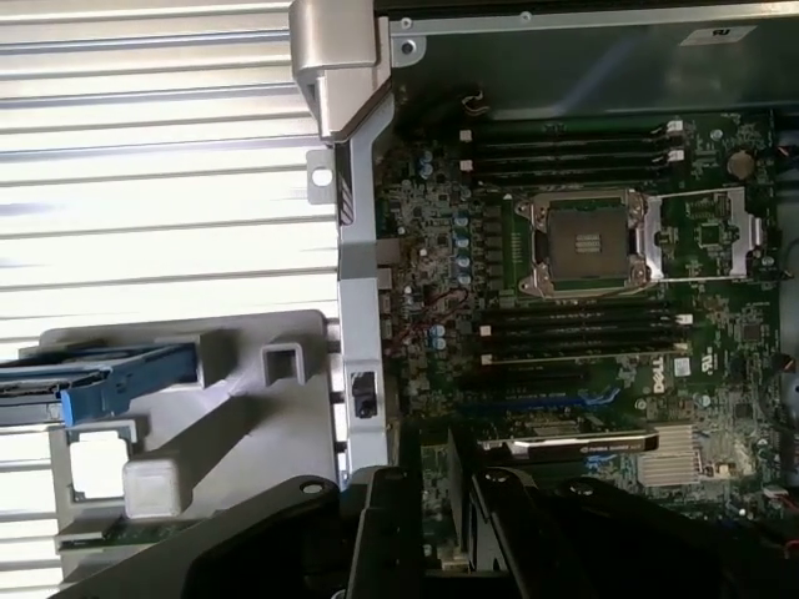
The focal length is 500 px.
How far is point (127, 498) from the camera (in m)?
0.24
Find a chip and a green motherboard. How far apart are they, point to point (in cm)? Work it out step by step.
Chip: at (589, 246), depth: about 35.5 cm
Green motherboard: at (581, 268), depth: about 35.6 cm
Gap in the image plane: about 1.7 cm
Depth gap = 35.6 - 35.5 = 0.1 cm
Distance = sqrt(gap in the image plane^2 + depth gap^2) = sqrt(1.7^2 + 0.1^2) = 1.7 cm
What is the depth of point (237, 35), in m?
0.37
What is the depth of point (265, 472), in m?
0.38
